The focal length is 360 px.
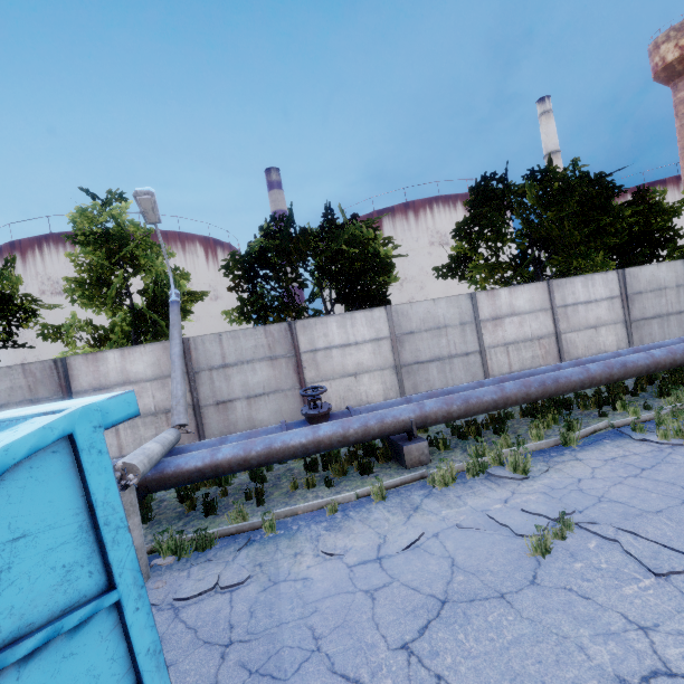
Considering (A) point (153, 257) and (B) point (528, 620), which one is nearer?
(B) point (528, 620)

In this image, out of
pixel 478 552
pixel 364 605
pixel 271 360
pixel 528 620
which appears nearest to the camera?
pixel 528 620

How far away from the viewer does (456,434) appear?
9362 mm

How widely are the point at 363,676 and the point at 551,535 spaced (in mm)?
2879

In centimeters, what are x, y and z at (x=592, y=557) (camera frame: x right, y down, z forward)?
(288, 247, 408)

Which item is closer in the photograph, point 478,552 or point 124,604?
point 124,604

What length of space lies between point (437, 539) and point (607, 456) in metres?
3.98

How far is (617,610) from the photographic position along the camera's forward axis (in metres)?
3.34

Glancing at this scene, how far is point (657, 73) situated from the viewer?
196 ft

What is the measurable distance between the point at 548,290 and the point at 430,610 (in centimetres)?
1123

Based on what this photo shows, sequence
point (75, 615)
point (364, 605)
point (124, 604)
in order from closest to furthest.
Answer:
point (75, 615)
point (124, 604)
point (364, 605)

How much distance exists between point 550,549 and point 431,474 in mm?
2513

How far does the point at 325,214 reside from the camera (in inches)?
549

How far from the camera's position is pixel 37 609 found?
1.69 meters

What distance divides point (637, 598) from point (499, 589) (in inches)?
48.9

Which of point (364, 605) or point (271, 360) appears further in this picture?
point (271, 360)

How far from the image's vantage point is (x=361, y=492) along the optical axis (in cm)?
662

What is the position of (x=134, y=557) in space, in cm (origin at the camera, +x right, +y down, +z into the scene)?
(-128, 133, 219)

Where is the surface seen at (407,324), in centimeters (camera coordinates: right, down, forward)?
(200, -53, 1094)

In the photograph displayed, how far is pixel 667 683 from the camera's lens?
2.65 metres

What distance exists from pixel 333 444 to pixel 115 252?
12.9m

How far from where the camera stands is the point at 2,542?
5.26ft

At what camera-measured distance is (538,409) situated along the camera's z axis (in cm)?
946
